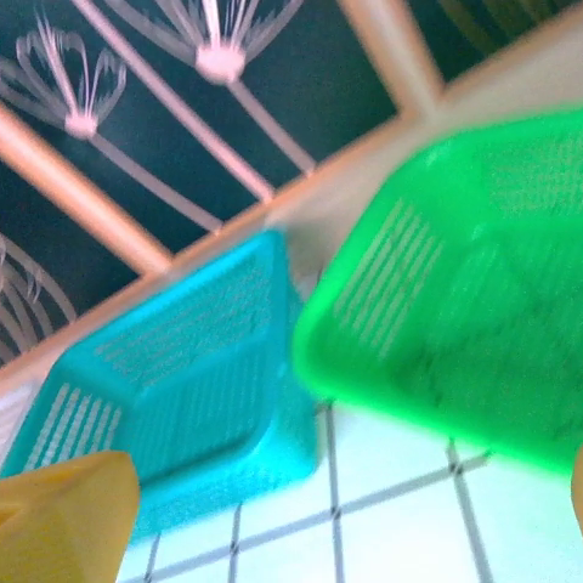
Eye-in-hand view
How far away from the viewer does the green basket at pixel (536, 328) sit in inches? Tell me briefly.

Maybe 14.4 in.

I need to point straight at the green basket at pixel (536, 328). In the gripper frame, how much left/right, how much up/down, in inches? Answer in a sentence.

The gripper should go 5.7 in right and 4.4 in down.

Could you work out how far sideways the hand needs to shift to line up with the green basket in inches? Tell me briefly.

Something like 5.7 in right.

